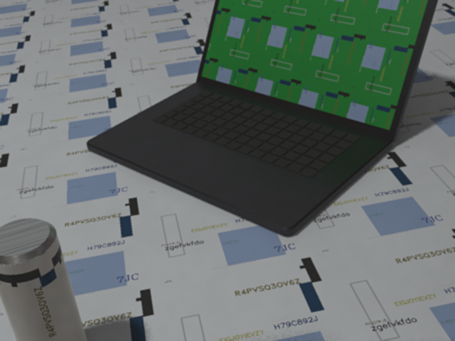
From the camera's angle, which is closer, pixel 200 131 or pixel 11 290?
pixel 11 290

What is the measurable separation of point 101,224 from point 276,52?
36.0cm

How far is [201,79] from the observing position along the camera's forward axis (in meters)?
0.970

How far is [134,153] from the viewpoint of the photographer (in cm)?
80.4

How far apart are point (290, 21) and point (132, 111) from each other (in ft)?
0.863

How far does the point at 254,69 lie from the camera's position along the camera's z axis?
0.909 metres

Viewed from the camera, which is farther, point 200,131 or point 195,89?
point 195,89

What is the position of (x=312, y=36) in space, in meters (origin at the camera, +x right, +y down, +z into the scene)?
(0.115, -0.181, 0.853)

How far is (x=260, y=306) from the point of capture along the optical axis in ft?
1.886

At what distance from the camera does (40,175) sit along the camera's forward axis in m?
0.798

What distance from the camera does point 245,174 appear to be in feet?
2.433

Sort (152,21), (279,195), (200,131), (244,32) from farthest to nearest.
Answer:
(152,21)
(244,32)
(200,131)
(279,195)

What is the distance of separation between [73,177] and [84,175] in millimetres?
14

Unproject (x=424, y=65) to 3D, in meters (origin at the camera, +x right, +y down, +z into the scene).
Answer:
(0.309, -0.164, 0.988)

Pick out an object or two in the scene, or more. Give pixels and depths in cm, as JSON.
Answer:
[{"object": "laptop", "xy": [281, 106], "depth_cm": 88.2}]

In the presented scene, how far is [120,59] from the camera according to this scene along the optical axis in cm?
110.9

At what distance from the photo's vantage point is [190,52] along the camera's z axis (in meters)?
1.109

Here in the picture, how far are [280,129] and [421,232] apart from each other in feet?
0.820
